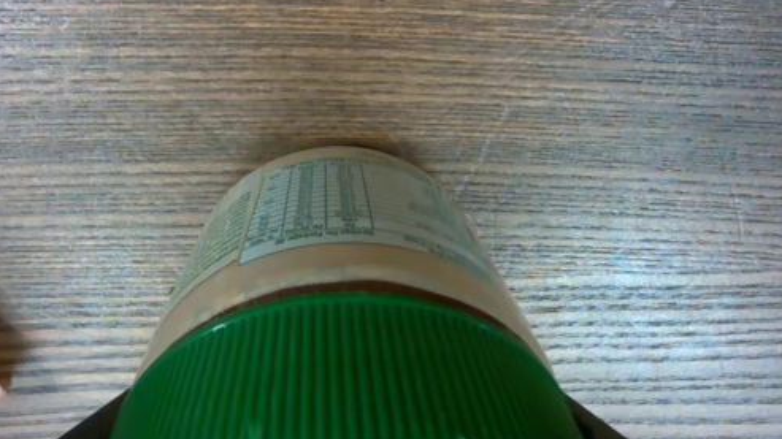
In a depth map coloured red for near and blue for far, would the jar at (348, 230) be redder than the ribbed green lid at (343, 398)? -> no
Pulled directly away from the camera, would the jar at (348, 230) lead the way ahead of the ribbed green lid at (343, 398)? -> yes
